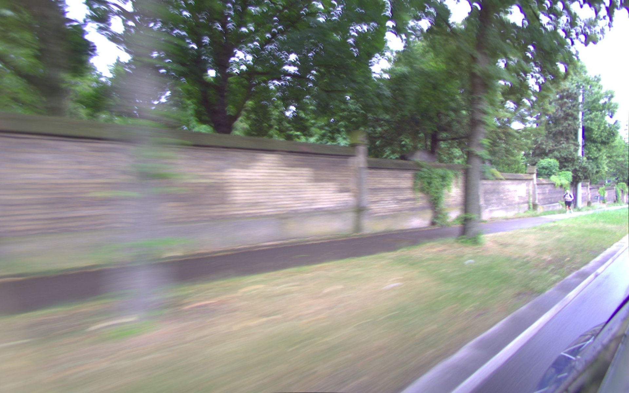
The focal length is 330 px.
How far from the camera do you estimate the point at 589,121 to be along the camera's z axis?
107ft

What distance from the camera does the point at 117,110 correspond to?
17325mm

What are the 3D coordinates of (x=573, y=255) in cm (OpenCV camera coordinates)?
(571, 131, 705)

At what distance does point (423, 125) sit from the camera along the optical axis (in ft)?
48.6

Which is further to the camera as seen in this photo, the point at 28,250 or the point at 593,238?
the point at 593,238

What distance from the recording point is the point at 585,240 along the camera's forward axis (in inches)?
356

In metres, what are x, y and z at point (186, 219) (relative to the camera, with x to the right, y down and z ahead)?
(-2.63, 0.54, 6.90)

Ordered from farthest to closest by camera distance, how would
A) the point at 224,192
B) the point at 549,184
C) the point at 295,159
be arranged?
1. the point at 549,184
2. the point at 295,159
3. the point at 224,192

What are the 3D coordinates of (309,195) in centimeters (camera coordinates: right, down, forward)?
(-3, 6, 904)

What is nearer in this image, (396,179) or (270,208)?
(270,208)

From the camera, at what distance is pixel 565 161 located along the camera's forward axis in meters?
28.2

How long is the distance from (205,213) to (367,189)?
5176 mm

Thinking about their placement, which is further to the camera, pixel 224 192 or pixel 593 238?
pixel 593 238

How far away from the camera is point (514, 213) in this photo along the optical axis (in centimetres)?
1890

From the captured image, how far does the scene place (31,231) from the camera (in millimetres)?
5243

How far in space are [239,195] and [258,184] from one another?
57 cm

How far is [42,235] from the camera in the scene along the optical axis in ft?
17.4

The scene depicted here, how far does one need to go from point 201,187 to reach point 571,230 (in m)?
12.7

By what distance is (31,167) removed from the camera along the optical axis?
5.24 m

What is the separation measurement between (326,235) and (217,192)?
3.47 meters

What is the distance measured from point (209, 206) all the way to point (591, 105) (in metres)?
41.7

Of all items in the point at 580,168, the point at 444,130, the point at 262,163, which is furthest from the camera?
the point at 580,168

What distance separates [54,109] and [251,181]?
84.4 feet
